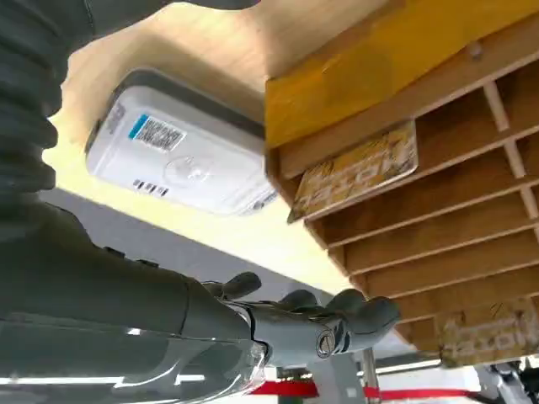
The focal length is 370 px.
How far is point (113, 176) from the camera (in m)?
0.24
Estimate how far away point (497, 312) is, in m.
0.21
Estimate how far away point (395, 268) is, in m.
0.23
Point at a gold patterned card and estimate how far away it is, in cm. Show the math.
Location: (488, 334)
Opposite edges: (486, 306), (497, 362)
Span in the image = sqrt((497 - 486)^2 + (362 - 306)^2) = 57 px
Real span: about 3.1 cm
Depth = focal length * real span / span in the image = 370 * 3.1 / 57 = 20.1 cm
